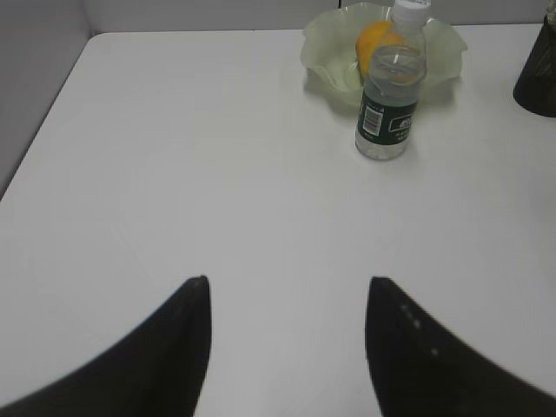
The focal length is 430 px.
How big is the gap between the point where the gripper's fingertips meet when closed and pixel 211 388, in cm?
23.7

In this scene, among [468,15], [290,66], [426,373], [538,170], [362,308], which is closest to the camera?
[426,373]

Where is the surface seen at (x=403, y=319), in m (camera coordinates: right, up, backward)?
(0.027, -0.027, -0.092)

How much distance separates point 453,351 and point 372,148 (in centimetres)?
40.8

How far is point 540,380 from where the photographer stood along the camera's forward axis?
0.324m

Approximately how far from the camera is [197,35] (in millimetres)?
680

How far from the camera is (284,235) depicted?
41.6 centimetres

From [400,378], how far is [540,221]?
1.332ft

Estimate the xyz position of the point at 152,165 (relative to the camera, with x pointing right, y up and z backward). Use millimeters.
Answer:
(-142, 32, -484)

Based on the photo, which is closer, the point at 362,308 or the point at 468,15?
the point at 362,308

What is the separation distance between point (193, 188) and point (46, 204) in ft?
0.494

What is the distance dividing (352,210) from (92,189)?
0.276 m

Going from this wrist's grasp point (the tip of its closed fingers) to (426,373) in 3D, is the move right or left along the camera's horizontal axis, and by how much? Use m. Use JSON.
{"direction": "right", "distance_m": 0.023}

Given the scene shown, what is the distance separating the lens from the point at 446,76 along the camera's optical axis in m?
0.517

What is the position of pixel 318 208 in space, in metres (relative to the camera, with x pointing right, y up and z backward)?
(0.042, -0.015, -0.439)

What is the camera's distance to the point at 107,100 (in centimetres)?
56.8

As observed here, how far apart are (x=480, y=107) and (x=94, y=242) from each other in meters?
0.481

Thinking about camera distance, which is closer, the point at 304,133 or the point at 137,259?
the point at 137,259

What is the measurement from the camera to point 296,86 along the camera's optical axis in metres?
0.585

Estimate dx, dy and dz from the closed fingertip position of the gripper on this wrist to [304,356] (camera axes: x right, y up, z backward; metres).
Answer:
(0.018, -0.093, -0.218)

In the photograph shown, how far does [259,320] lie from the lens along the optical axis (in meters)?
0.358

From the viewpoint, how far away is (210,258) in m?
0.400

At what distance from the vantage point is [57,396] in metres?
0.066

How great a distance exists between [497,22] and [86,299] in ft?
2.295

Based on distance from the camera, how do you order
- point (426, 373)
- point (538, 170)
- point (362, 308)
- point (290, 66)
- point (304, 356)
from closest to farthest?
point (426, 373), point (304, 356), point (362, 308), point (538, 170), point (290, 66)

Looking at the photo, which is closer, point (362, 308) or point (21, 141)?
point (362, 308)

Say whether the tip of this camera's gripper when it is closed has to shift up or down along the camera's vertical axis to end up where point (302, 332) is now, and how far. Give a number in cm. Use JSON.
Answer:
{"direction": "down", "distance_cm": 7.8}
